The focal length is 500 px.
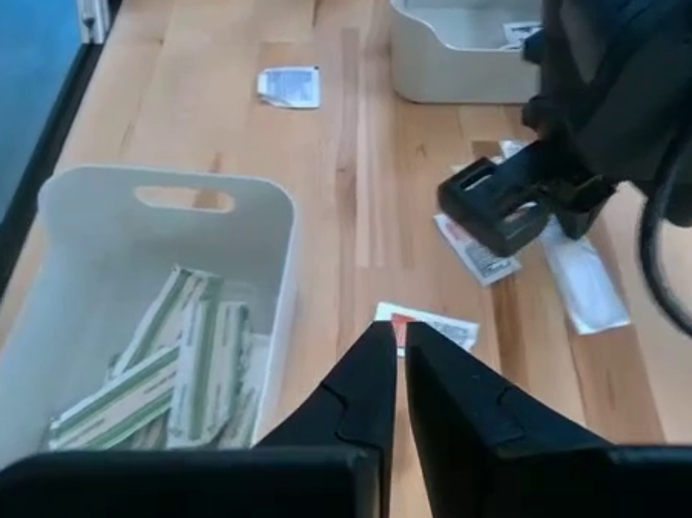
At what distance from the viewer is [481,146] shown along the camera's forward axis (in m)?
0.381

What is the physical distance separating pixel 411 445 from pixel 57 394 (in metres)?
0.205

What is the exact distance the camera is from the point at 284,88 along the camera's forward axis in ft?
1.361

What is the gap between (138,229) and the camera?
0.297m

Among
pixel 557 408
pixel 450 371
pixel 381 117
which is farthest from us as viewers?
pixel 381 117

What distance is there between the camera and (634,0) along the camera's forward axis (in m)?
0.151

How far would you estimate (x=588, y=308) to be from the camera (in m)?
0.313

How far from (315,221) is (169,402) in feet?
0.489

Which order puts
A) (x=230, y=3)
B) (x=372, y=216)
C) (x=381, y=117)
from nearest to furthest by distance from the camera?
1. (x=372, y=216)
2. (x=381, y=117)
3. (x=230, y=3)

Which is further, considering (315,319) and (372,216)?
(372,216)

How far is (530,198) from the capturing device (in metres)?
0.263

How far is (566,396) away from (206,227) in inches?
9.15

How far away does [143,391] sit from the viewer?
281 millimetres

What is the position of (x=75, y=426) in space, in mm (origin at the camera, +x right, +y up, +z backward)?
(-148, -92, -275)

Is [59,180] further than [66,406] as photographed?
No

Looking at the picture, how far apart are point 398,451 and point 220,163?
24.0 cm

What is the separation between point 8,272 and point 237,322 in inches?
6.36

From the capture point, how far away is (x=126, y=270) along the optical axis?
12.62 inches

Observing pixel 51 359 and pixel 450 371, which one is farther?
pixel 51 359

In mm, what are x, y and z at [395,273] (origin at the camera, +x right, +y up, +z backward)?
(33, -10, -329)

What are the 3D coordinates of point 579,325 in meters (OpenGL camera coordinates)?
(0.147, -0.042, -0.308)

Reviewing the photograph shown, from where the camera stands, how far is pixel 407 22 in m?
0.345

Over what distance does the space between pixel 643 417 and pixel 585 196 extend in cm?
13.2
